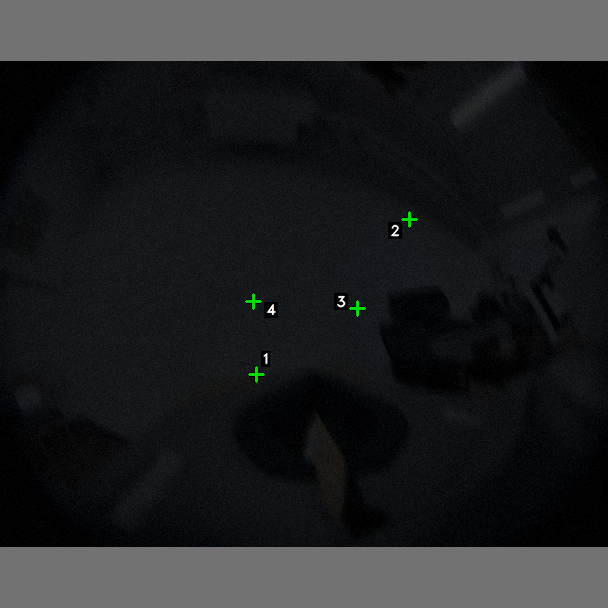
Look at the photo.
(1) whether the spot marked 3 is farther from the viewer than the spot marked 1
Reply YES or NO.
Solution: YES
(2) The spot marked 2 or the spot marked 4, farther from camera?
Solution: the spot marked 2
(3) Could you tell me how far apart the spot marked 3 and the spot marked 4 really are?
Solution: 82.1 cm
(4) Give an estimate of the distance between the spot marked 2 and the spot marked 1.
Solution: 281.2 cm
